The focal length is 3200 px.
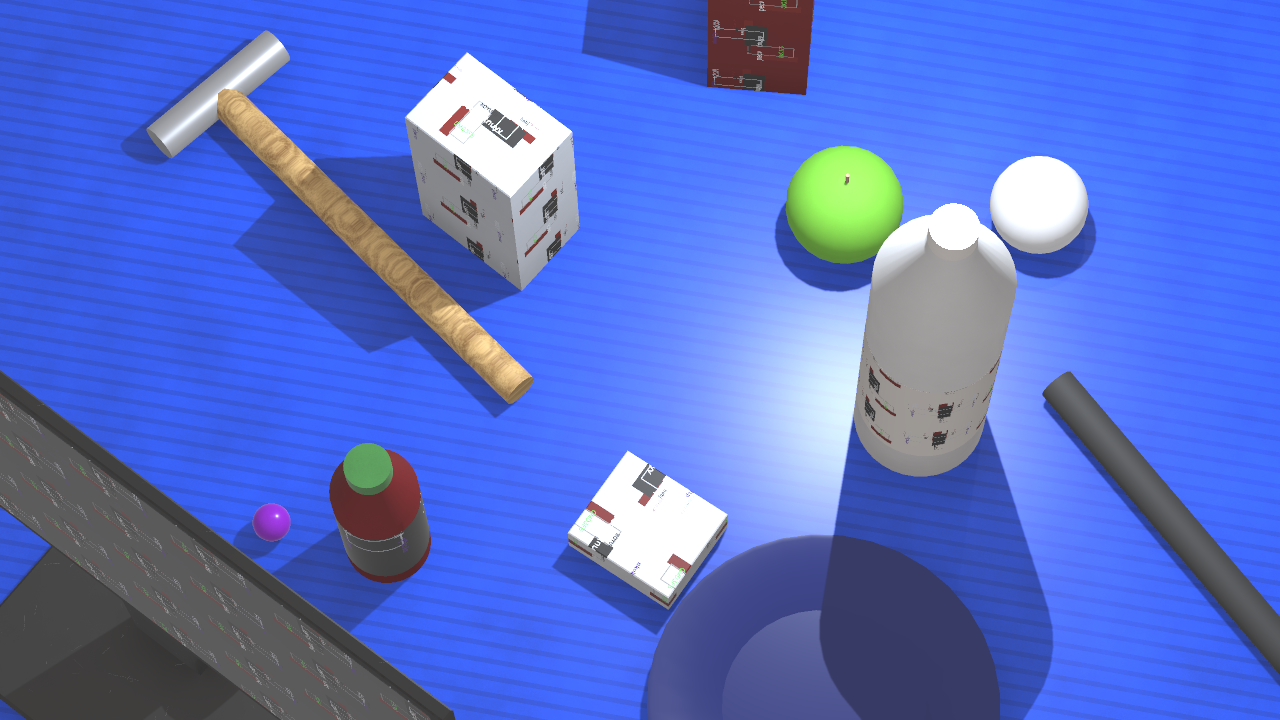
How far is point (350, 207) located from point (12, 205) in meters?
0.240

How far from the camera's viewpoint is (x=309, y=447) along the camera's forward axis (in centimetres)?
215.8

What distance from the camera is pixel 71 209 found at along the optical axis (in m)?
2.226

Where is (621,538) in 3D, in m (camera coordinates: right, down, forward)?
(-0.012, 0.117, 2.103)

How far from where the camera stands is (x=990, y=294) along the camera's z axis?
75.42 inches

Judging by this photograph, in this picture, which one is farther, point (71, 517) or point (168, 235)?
point (168, 235)

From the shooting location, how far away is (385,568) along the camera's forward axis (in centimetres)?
209.3

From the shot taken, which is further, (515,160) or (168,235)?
(168,235)

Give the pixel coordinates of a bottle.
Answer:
(933,341)

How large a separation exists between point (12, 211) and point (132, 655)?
34.1 cm

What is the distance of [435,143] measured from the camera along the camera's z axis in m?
2.075

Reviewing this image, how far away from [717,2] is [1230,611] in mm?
526

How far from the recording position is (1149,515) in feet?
6.933

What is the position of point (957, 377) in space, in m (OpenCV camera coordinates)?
(0.196, 0.011, 1.979)

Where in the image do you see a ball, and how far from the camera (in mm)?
(1039,204), 2147 mm

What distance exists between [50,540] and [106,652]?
0.150 m

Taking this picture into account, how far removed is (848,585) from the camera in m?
2.106

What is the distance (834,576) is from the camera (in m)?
2.107

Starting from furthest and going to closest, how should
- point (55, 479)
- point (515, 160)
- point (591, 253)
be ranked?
1. point (591, 253)
2. point (515, 160)
3. point (55, 479)
